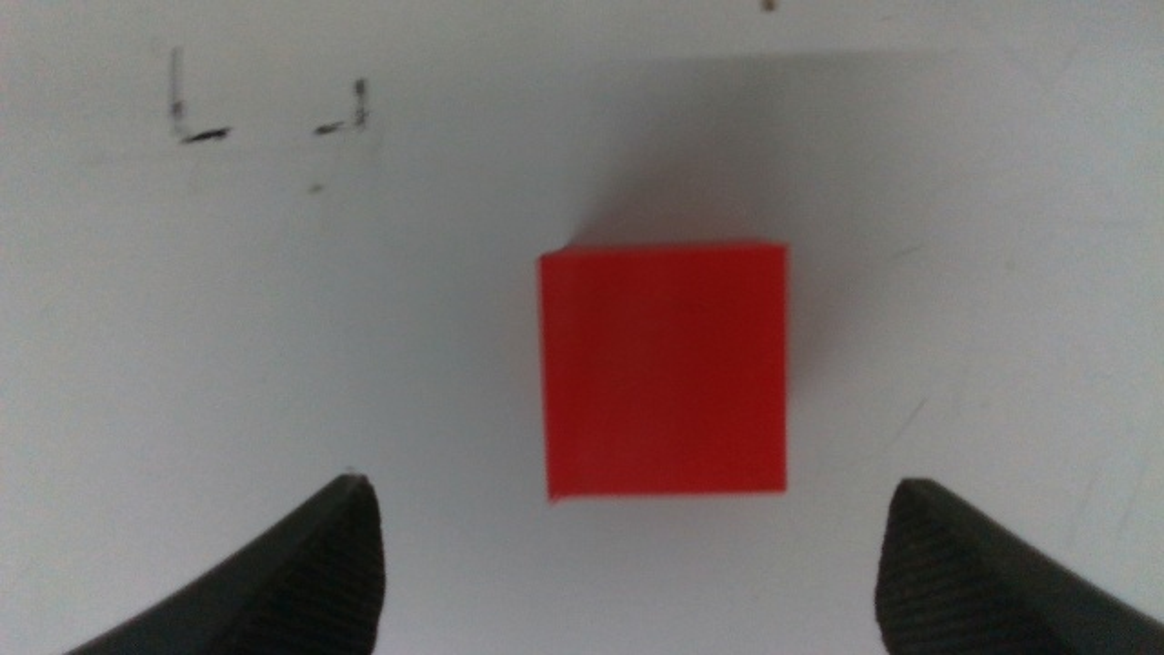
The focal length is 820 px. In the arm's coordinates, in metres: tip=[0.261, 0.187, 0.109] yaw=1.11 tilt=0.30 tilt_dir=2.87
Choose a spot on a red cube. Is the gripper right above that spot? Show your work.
Red cube: pixel (668, 372)
Going straight down, the gripper lands at: (624, 472)
Offset right in the picture ≈ 0.009 m
Offset up in the picture ≈ 0.021 m
Picture right, in the arm's axes = (cos(yaw), sin(yaw)) = (cos(1.11), sin(1.11)) = (0.445, 0.896)
Picture up, in the arm's axes = (-sin(yaw), cos(yaw)) = (-0.896, 0.445)
Move = offset right × picture right + offset up × picture up = 0.009 × (0.445, 0.896) + 0.021 × (-0.896, 0.445) = (-0.015, 0.017) m
New position = tip + move = (0.261, 0.187) + (-0.015, 0.017) = (0.246, 0.204) m
Distance to move = √((-0.015)² + 0.017²) = 0.023 m
Lined up (within 0.02 m)? 0.023 ≥ 0.02, so no
